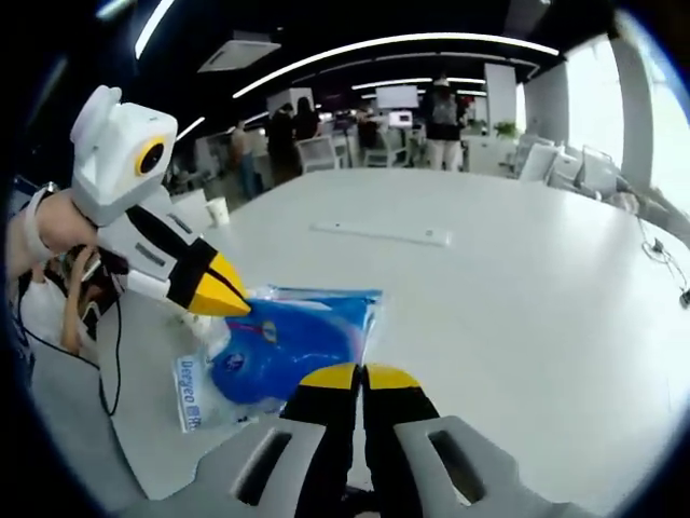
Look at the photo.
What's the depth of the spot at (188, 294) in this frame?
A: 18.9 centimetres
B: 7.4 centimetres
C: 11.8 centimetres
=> C: 11.8 centimetres
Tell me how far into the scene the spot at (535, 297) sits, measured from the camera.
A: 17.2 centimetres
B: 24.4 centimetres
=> B: 24.4 centimetres
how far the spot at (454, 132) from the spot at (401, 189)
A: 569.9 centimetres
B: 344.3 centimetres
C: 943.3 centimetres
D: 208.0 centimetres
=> D: 208.0 centimetres
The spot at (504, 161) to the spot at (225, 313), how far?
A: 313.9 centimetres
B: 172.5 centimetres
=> A: 313.9 centimetres
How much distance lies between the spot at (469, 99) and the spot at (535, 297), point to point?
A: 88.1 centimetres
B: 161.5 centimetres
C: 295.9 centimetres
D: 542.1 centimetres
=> D: 542.1 centimetres
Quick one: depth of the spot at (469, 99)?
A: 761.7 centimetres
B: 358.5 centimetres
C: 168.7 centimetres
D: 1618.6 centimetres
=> B: 358.5 centimetres
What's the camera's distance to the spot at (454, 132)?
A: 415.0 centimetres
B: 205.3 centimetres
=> B: 205.3 centimetres
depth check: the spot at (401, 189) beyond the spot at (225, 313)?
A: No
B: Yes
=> B: Yes
